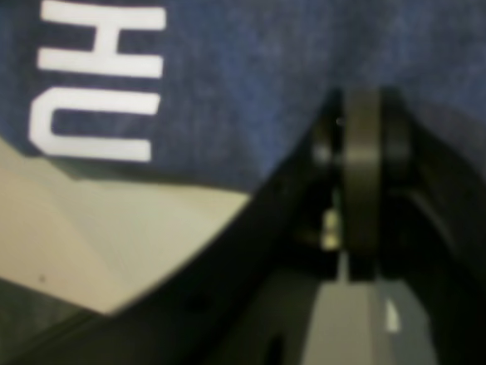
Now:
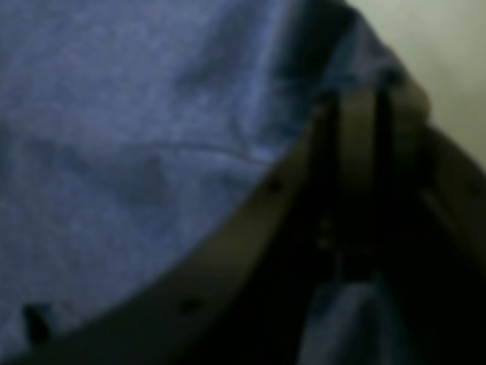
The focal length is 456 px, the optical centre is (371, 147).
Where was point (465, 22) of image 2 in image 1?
out of view
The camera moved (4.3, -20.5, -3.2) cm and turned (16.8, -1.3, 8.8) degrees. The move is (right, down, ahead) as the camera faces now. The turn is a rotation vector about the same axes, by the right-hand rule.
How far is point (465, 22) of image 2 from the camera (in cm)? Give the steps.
In image 1: out of view, so can't triangulate
Depth ≈ 13.3 cm
